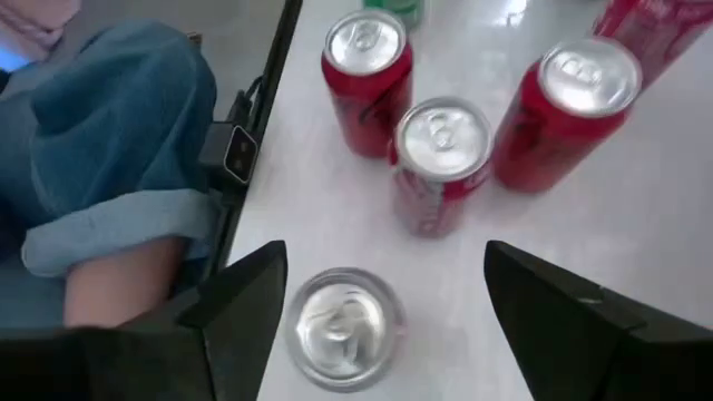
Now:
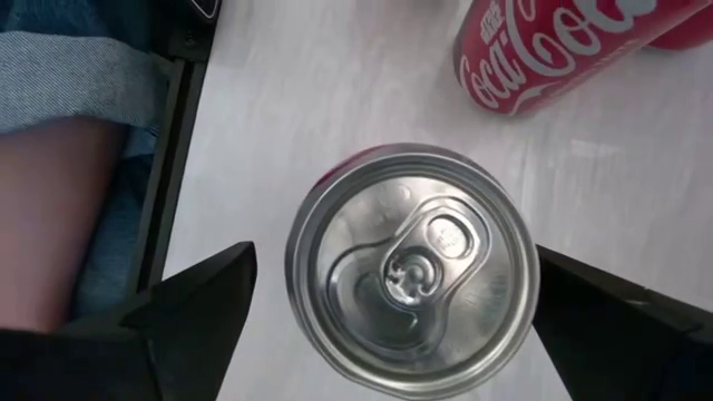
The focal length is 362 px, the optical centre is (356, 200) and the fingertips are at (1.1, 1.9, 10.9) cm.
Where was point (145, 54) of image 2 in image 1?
[209, 196]
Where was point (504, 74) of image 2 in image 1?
[411, 216]
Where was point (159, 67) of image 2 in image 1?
[216, 204]
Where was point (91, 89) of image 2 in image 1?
[177, 219]
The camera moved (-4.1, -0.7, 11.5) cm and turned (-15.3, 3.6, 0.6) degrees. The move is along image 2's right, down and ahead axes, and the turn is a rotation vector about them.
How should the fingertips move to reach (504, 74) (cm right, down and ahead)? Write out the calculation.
In image 1: (411, 216)
Lens distortion: small
Without the rotation = (411, 216) rotated by (15.3, -3.6, -0.6) degrees = (388, 118)
Parallax in x = 388 - 504 = -116 px
Pixels from centre = 388 - 356 = 32 px
Depth = (focal length × move right - pixels from centre × move ahead) / parallax = (362 × (-4.1) - 32 × 11.5) / (-116) = (-1484.2 - 368) / (-116) = -1852.2 / (-116) = 16.0 cm
Right of the camera = (x - centre x) × depth / focal length = (504 - 356) × 16.0 / 362 = 6.5 cm
Down from the camera = (y - centre y) × depth / focal length = (74 - 200) × 16.0 / 362 = -5.6 cm
From the fingertips = (right, down, depth) - fingertips = (6.5, -5.6, 16.0) - (1.1, 1.9, 10.9) = (5.4, -7.5, 5.1) cm
Between the fingers? no
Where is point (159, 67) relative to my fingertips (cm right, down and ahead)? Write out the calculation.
In image 1: (216, 204)
Lens distortion: small
Without the rotation = (216, 204) rotated by (15.3, -3.6, -0.6) degrees = (183, 106)
Parallax in y = 106 - 67 = 39 px
Pixels from centre = 106 - 200 = -94 px
Depth = (focal length × move down - pixels from centre × move ahead) / parallax = (362 × (-0.7) - (-94) × 11.5) / 39 = (-253.4 - (-1081)) / 39 = 827.6 / 39 = 21.2 cm
Right of the camera = (x - centre x) × depth / focal length = (159 - 356) × 21.2 / 362 = -11.5 cm
Down from the camera = (y - centre y) × depth / focal length = (67 - 200) × 21.2 / 362 = -7.8 cm
From the fingertips = (right, down, depth) - fingertips = (-11.5, -7.8, 21.2) - (1.1, 1.9, 10.9) = (-12.6, -9.7, 10.3) cm
Between the fingers? no
